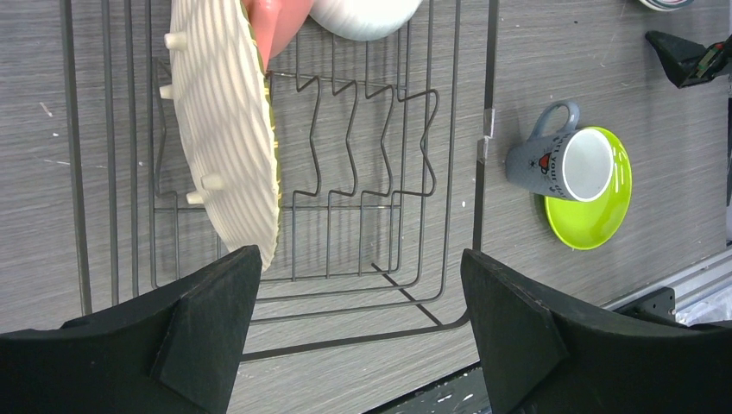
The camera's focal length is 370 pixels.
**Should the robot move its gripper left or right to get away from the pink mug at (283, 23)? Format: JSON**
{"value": "right"}

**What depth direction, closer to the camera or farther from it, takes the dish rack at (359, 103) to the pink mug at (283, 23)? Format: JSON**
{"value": "closer"}

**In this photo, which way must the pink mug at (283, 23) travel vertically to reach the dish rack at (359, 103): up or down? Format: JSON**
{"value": "down"}

